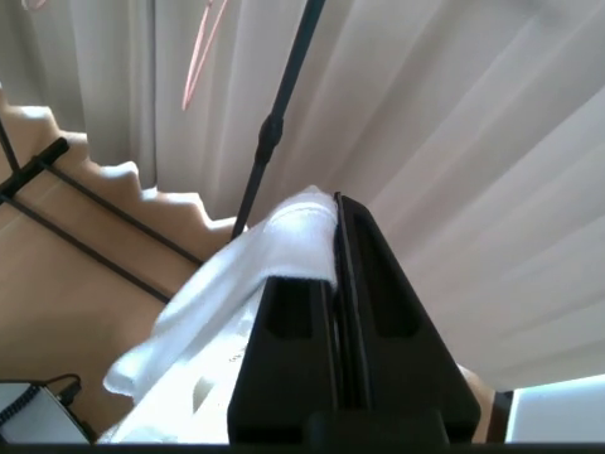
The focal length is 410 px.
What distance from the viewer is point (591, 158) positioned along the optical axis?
0.668 m

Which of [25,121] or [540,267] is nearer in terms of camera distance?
[540,267]

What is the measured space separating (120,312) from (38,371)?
0.252 meters

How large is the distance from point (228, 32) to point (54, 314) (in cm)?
92.4

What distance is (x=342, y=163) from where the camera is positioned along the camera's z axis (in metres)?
0.990

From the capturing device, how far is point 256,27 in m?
0.807

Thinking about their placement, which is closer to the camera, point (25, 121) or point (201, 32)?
point (201, 32)

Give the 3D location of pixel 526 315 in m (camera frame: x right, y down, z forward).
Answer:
(0.569, 0.226, 1.038)

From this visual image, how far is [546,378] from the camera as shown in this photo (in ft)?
3.987

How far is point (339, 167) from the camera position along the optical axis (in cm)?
100.6

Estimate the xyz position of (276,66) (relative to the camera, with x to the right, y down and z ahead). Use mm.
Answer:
(-56, -345, 874)

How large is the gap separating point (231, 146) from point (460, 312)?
788mm

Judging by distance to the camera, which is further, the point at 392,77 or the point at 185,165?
the point at 185,165

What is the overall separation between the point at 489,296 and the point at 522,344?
22.0cm

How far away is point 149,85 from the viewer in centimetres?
102.3

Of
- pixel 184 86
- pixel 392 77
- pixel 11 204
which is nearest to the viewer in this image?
pixel 392 77

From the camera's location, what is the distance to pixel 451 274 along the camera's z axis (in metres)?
1.055

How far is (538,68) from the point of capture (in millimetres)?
616

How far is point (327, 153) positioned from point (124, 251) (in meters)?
0.768

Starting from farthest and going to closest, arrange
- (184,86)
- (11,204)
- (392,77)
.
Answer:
(11,204) > (184,86) > (392,77)

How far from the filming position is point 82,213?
52.43 inches

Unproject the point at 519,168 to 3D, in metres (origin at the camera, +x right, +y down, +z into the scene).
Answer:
(0.395, -0.106, 0.743)

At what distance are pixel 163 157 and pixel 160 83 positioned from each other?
0.288 meters
